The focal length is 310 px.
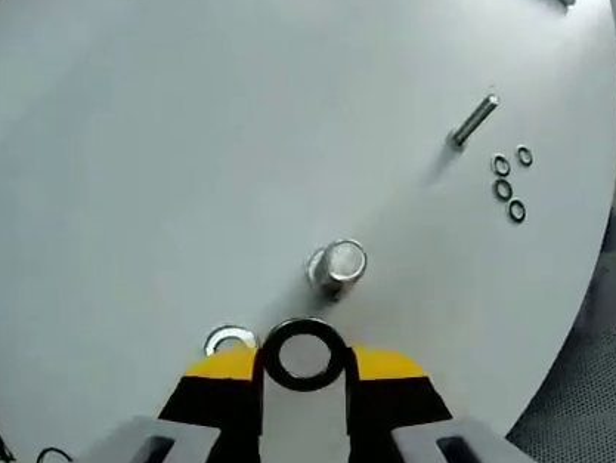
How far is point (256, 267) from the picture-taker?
0.197 metres

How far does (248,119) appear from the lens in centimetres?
21.8

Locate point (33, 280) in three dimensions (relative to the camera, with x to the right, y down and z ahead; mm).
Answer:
(-229, 47, 184)

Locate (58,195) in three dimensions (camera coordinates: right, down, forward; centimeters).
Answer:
(-20.9, -2.6, 20.0)

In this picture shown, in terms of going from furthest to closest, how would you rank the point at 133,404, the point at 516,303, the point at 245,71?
the point at 245,71 > the point at 516,303 > the point at 133,404

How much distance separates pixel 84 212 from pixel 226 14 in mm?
226

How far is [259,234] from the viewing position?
20.1 centimetres

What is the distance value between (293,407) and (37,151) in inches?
12.26

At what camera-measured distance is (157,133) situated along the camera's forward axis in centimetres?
21.4

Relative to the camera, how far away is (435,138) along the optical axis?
222mm

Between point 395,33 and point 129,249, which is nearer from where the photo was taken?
point 129,249

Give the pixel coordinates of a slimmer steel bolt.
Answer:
[473, 122]

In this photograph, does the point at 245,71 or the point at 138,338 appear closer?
the point at 138,338

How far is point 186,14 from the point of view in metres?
0.244

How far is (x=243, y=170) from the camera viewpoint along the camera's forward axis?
0.689 feet

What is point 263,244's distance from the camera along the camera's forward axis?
200 mm

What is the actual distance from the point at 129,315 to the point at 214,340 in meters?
0.064

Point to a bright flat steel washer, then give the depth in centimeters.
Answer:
[225, 336], 18.7 centimeters

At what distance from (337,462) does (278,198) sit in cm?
18.8

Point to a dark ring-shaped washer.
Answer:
[302, 355]
